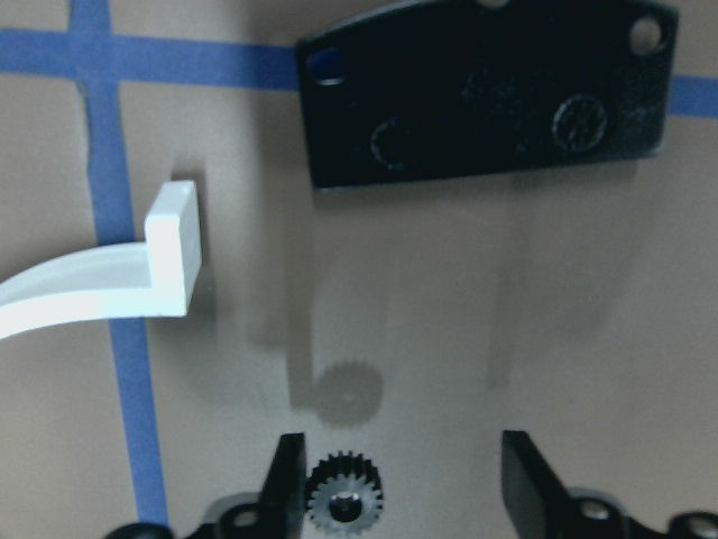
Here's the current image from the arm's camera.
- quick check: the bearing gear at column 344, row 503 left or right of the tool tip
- Left
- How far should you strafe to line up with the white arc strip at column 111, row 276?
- 0.07 m left
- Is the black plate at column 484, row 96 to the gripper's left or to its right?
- Right
